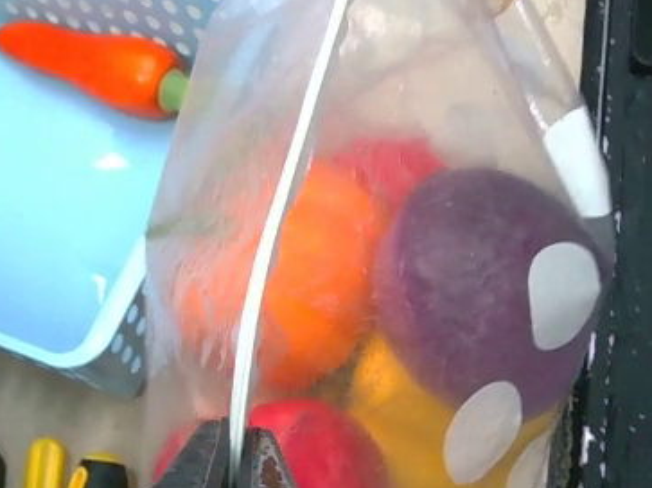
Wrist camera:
1. i need the depth for pixel column 2, row 108
46.4 centimeters
2. i need the depth for pixel column 112, row 216
42.3 centimeters
3. i need the depth for pixel column 595, row 95
43.1 centimeters
4. i need the depth for pixel column 106, row 313
30.7 centimeters
5. i need the depth for pixel column 29, row 287
40.8 centimeters
6. i need the depth for pixel column 361, row 191
17.4 centimeters
7. what depth is pixel column 311, row 270 at
16.2 centimeters
